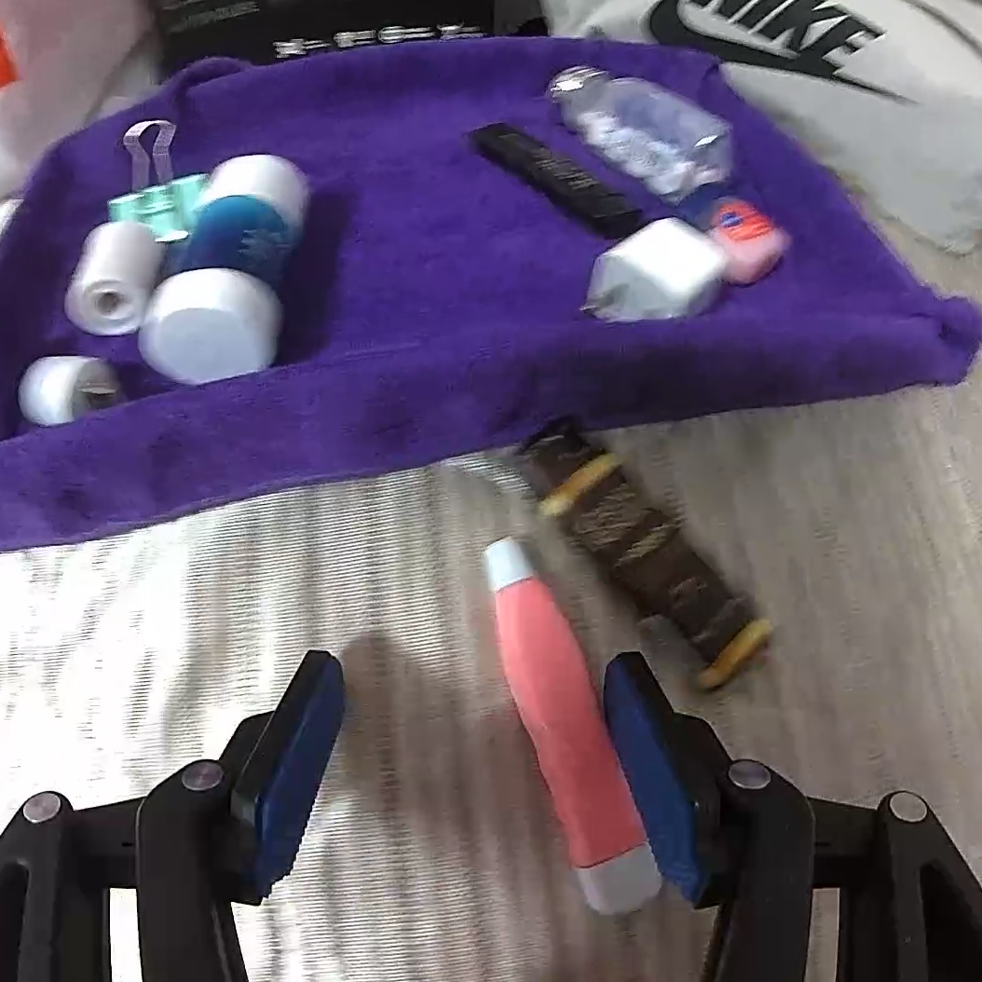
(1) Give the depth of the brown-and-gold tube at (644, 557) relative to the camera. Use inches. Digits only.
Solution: 5.1
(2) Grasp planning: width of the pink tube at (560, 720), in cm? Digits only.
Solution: 1.6
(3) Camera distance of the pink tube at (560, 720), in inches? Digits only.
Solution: 4.4
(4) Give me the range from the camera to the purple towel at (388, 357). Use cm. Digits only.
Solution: 11.7
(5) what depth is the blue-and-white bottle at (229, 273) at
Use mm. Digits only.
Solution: 130
